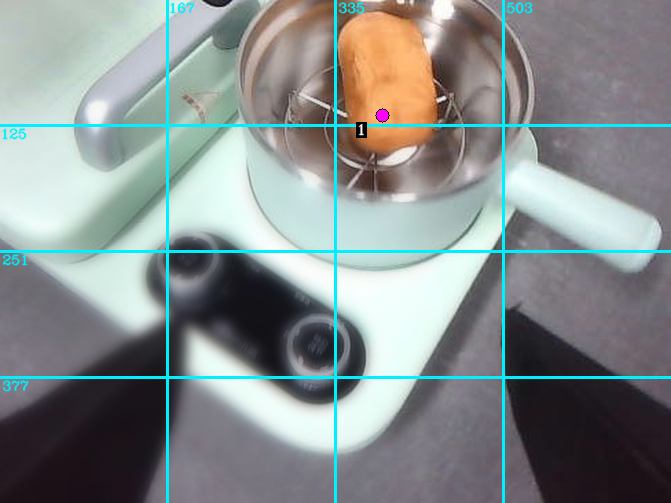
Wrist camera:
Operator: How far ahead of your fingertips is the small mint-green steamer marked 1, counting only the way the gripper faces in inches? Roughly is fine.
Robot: approximately 8 in
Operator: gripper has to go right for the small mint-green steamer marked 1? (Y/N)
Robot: Y
